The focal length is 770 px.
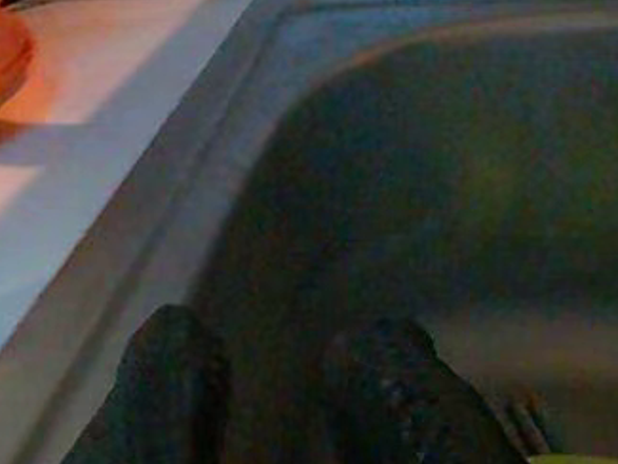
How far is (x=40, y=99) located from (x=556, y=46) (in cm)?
20.2

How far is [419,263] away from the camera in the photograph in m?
0.335

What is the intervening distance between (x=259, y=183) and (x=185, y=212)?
0.104ft

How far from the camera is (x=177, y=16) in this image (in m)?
0.357

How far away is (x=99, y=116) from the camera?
0.268 m

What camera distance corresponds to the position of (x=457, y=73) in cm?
31.7

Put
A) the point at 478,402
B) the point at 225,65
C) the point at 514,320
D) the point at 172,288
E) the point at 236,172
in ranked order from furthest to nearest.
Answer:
1. the point at 514,320
2. the point at 225,65
3. the point at 236,172
4. the point at 172,288
5. the point at 478,402

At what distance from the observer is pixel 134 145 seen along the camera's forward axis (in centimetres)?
24.9

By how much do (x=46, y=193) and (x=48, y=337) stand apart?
2.87 inches

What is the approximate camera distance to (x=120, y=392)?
0.079 m

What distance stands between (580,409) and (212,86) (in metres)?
0.212

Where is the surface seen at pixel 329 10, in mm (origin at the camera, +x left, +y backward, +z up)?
(-8, -337, 94)

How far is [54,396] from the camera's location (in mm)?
147

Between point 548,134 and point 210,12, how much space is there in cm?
15.9

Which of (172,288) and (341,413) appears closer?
(341,413)

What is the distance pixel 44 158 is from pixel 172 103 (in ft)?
0.175

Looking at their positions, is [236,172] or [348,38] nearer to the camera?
[236,172]

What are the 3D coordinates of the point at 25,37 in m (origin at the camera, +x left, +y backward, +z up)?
(0.109, -0.288, 0.075)

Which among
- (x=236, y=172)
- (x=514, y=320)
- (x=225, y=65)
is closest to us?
(x=236, y=172)

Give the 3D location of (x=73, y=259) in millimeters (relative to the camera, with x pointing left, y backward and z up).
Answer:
(60, -190, -7)

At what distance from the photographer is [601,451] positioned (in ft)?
1.071

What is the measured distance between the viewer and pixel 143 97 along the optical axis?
0.281 metres

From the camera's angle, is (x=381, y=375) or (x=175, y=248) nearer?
(x=381, y=375)
